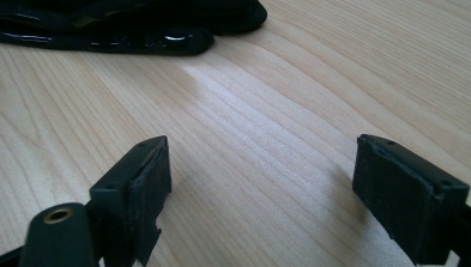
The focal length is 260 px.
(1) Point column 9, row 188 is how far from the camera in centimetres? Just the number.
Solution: 10.5
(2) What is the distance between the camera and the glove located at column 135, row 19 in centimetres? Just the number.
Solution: 13.9
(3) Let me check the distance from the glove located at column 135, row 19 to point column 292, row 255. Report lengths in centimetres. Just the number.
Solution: 13.6
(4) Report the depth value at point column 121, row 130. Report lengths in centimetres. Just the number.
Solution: 11.7
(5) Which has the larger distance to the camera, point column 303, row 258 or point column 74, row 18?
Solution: point column 74, row 18
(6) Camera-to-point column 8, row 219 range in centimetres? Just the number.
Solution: 9.8
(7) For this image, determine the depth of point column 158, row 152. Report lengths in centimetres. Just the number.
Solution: 7.6
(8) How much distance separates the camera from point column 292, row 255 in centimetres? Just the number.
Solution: 9.1
